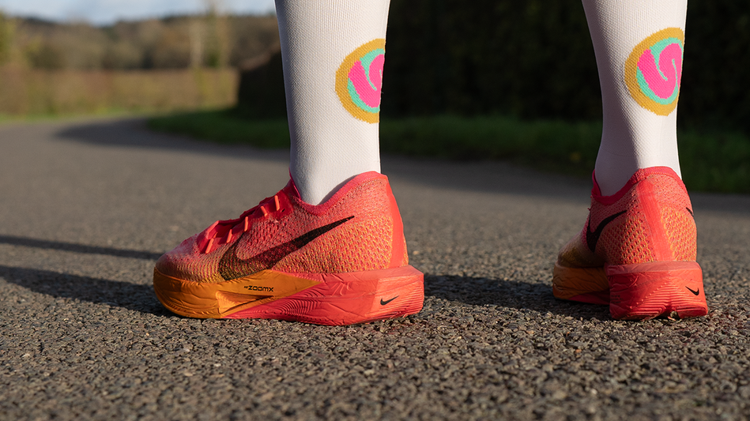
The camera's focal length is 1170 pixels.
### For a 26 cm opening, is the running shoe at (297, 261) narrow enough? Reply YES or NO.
YES

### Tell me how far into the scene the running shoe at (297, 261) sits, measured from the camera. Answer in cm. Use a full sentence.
From where the picture was taken, the running shoe at (297, 261) is about 89.5 cm away.

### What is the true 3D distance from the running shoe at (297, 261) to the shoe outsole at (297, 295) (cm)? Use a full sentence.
The straight-line distance between the running shoe at (297, 261) and the shoe outsole at (297, 295) is 2.7 cm.

